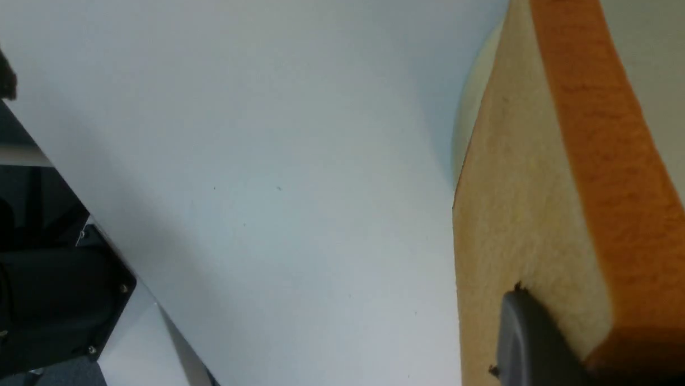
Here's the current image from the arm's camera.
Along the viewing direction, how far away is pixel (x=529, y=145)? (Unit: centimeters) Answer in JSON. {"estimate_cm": 12.2}
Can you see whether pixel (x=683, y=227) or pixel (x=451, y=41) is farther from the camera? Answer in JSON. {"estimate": "pixel (x=451, y=41)"}
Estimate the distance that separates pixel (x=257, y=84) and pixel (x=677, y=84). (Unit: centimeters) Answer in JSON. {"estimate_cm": 25.4}
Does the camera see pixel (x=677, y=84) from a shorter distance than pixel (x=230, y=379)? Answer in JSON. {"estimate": true}
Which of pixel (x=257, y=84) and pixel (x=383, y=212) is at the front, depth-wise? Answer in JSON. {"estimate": "pixel (x=383, y=212)"}
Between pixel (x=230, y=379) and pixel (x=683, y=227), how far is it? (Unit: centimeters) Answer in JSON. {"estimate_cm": 35.2}
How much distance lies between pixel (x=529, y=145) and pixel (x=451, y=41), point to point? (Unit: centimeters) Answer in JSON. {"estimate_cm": 18.2}
